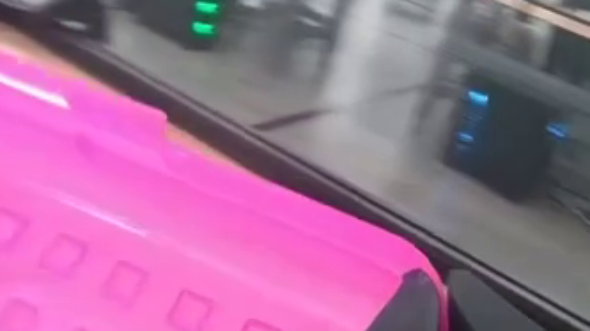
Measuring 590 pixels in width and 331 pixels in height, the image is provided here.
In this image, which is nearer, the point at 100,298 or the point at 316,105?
the point at 100,298

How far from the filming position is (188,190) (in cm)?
14.2

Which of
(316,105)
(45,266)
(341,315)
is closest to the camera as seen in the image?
(341,315)

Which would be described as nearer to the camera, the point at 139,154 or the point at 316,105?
the point at 139,154

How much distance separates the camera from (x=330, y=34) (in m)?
3.578

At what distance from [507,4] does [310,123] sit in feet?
3.702

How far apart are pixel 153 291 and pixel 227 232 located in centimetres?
2.2

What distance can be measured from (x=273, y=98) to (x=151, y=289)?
9.460ft

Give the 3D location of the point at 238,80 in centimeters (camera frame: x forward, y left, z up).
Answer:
(310.4, 28.1, 43.6)

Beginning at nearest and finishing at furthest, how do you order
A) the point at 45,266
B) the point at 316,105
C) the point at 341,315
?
the point at 341,315
the point at 45,266
the point at 316,105

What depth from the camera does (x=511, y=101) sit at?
2633 mm

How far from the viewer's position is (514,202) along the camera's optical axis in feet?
8.866

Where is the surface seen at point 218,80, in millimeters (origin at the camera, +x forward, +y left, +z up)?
(3023, 369, 422)

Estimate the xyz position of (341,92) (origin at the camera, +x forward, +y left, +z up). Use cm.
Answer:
(339.2, -27.7, 42.0)

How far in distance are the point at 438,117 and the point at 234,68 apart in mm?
1142

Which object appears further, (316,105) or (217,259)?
(316,105)

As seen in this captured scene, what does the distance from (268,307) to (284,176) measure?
264 mm

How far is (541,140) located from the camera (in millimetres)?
2582

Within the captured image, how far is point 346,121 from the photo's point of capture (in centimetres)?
306.9

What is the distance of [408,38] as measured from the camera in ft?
11.112

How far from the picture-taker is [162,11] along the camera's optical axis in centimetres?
337.5

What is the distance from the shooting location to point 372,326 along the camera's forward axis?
7.9cm

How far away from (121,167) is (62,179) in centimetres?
1.6
